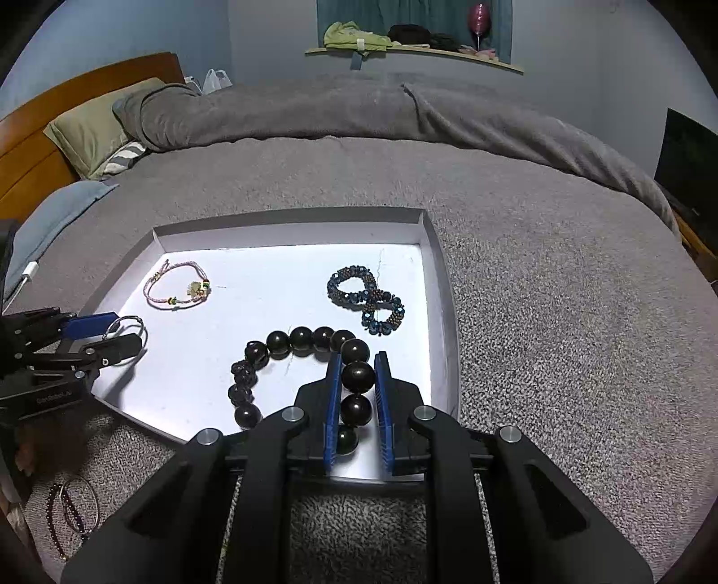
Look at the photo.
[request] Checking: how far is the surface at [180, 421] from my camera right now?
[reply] 0.130 m
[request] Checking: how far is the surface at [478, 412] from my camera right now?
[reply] 0.128 m
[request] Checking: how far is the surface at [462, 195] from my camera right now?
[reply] 0.314 m
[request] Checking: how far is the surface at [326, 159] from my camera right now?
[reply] 0.429 m
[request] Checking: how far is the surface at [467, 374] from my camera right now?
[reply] 0.146 m
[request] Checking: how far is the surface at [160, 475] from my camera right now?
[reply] 0.044 m
